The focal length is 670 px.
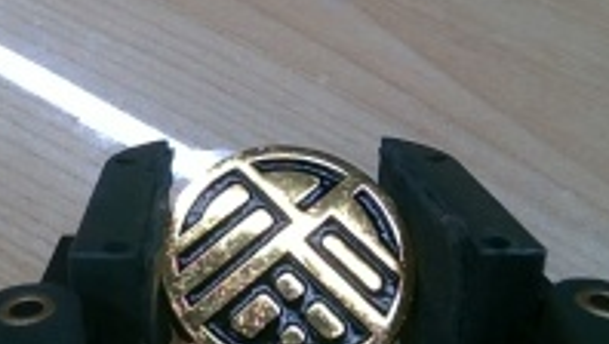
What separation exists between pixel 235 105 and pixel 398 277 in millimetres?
63

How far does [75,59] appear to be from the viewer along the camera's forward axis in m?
0.13

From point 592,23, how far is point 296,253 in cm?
10.4

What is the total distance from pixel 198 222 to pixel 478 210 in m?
0.03

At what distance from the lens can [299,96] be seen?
0.13 metres

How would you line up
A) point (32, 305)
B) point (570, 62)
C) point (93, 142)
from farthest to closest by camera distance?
point (570, 62)
point (93, 142)
point (32, 305)

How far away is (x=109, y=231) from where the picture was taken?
7.1 centimetres

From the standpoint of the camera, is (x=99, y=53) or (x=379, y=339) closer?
(x=379, y=339)

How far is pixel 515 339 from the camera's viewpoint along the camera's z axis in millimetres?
75

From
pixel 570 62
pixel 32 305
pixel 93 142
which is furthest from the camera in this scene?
pixel 570 62

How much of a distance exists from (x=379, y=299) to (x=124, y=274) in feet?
0.10

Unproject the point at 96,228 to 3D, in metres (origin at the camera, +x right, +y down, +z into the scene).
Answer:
(-0.023, 0.006, 0.072)

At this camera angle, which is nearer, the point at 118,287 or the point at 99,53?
the point at 118,287

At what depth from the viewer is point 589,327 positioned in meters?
0.07

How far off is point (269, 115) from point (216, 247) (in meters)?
0.06

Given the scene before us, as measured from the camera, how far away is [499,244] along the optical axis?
0.07 meters

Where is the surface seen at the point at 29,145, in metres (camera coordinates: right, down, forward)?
(-0.053, -0.005, 0.122)

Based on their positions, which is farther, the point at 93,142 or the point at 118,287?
the point at 93,142

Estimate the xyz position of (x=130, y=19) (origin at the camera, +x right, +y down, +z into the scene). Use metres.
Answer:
(-0.037, -0.033, 0.139)

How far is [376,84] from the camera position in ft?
0.45

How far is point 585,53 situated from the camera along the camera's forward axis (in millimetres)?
147

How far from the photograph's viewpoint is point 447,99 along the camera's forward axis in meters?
0.14

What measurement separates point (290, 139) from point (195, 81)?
23 mm
